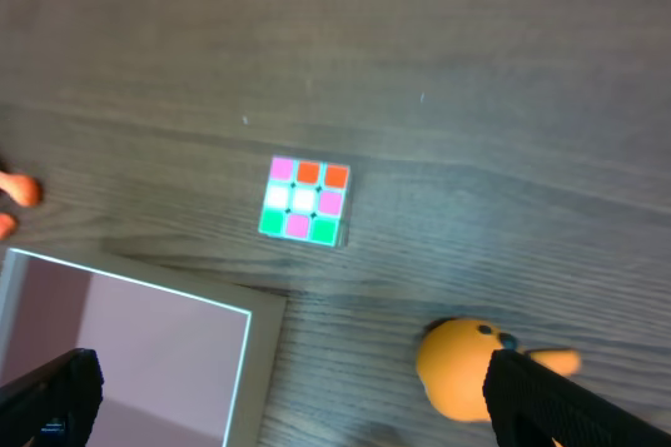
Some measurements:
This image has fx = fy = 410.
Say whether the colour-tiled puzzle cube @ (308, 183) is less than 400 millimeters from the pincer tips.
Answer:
Yes.
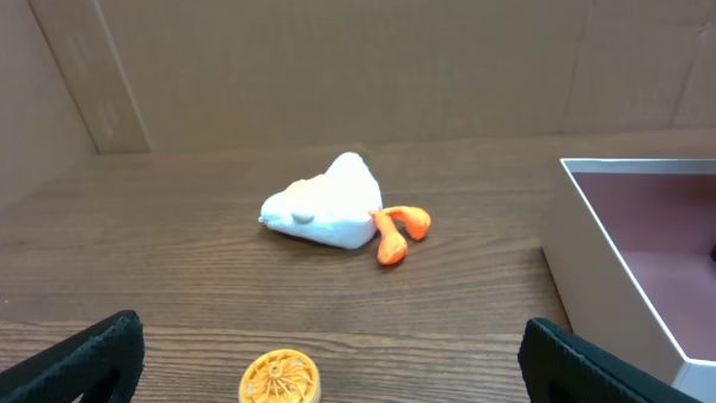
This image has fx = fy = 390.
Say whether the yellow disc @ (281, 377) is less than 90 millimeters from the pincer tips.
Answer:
No.
